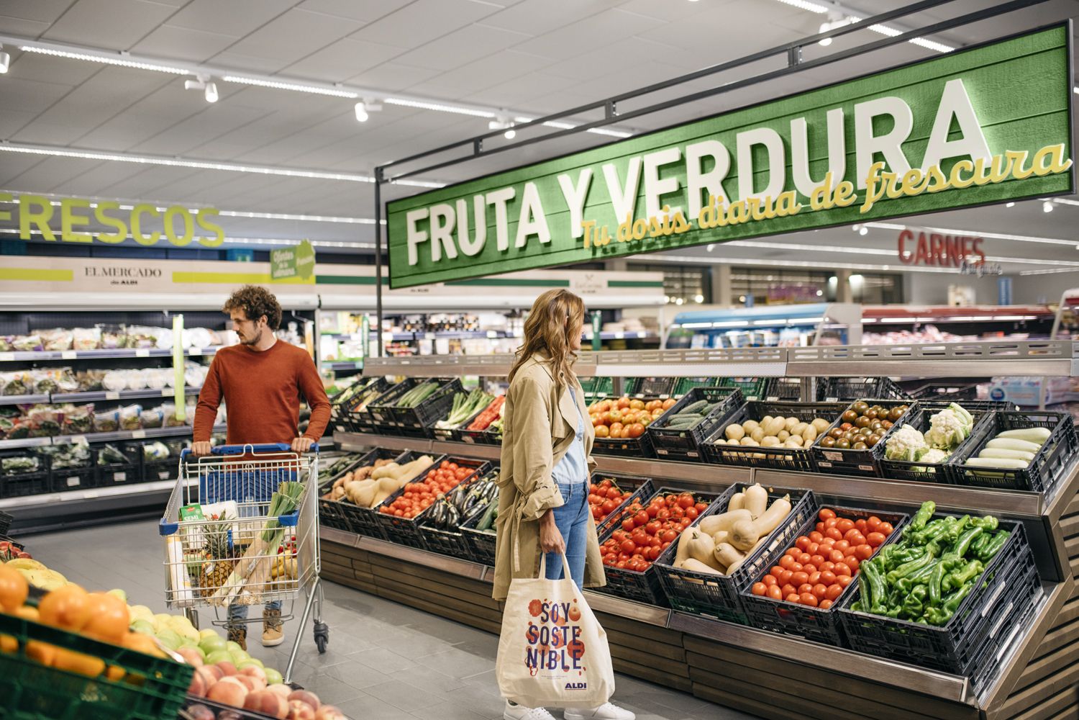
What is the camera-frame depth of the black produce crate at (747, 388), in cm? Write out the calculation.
Edge pixels: (719, 385), (767, 385)
Physical span across the line of sight ≈ 27.4 cm
Span in pixels = 767 - 719 = 48 px
Focal length ≈ 890 px
Depth = focal length * physical span / span in pixels = 890 * 27.4 / 48 = 508.0 cm
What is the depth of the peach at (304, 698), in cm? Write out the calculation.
Edge pixels: (291, 692), (320, 704)
Physical span across the line of sight ≈ 6.7 cm
Span in pixels = sqrt((320 - 291)^2 + (704 - 692)^2) = 31 px
Depth = focal length * physical span / span in pixels = 890 * 6.7 / 31 = 192.4 cm
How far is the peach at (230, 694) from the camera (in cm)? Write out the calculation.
Edge pixels: (209, 687), (246, 698)
Physical span across the line of sight ≈ 7.5 cm
Span in pixels = sqrt((246 - 209)^2 + (698 - 687)^2) = 39 px
Depth = focal length * physical span / span in pixels = 890 * 7.5 / 39 = 171.2 cm
